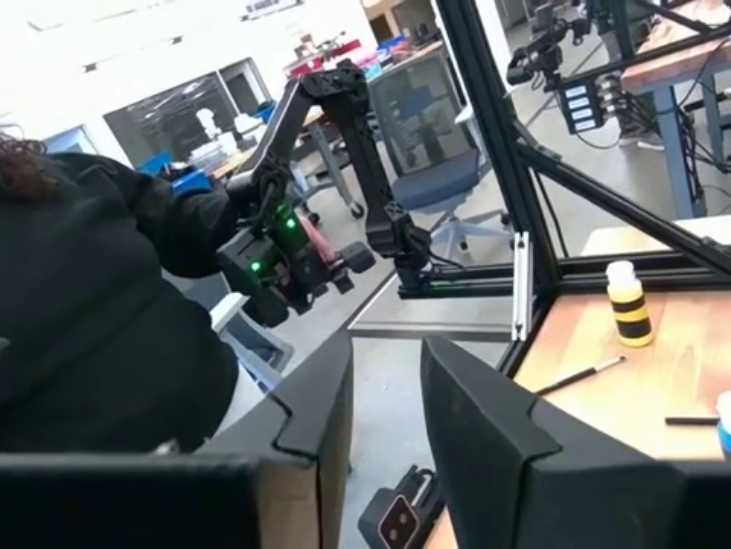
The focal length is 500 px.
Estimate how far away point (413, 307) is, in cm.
266.5
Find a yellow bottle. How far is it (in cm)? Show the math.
Position in the image: (626, 295)
Opposite edges: (617, 261), (639, 345)
Apparent size = √((639 - 617)² + (345 - 261)²) = 87 px
Actual size ≈ 10.2 cm
Depth = focal length × actual size / apparent size = 500 × 10.2 / 87 = 58.6 cm
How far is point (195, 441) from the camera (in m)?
0.611
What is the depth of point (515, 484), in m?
0.063
